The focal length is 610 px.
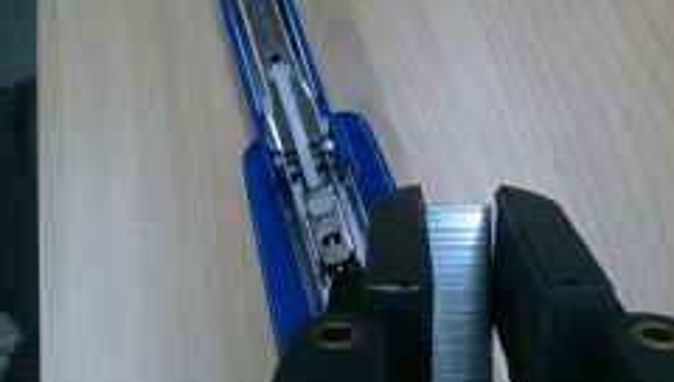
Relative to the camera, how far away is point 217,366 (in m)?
0.21

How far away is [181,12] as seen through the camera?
272 mm

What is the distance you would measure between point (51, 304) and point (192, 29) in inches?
4.82

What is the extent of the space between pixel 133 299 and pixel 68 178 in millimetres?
59

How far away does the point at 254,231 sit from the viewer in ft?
0.71

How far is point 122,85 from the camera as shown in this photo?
0.26m

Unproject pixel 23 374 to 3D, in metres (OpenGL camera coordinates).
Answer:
(-0.139, -0.083, -0.289)

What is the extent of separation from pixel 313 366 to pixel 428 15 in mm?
210

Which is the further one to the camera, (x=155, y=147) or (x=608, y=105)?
(x=155, y=147)

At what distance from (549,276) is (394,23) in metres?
0.20

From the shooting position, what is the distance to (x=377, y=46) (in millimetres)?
248

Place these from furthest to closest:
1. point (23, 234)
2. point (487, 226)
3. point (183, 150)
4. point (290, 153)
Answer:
point (23, 234)
point (183, 150)
point (290, 153)
point (487, 226)

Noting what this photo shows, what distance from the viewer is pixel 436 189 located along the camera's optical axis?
8.61 inches

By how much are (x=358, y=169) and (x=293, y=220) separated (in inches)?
1.19

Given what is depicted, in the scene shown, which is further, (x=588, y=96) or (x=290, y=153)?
(x=588, y=96)

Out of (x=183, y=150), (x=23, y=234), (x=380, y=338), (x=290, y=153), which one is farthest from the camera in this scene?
(x=23, y=234)

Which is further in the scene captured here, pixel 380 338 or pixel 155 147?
pixel 155 147

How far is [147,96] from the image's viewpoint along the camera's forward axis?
257mm

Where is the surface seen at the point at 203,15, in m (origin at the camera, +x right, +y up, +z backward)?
(-0.056, 0.075, -0.270)

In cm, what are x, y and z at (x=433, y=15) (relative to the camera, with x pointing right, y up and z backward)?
(4.0, 7.2, -25.0)

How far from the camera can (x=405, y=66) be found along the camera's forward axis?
243 millimetres

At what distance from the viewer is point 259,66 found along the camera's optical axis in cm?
21.3

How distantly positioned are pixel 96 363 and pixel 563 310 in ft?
0.61
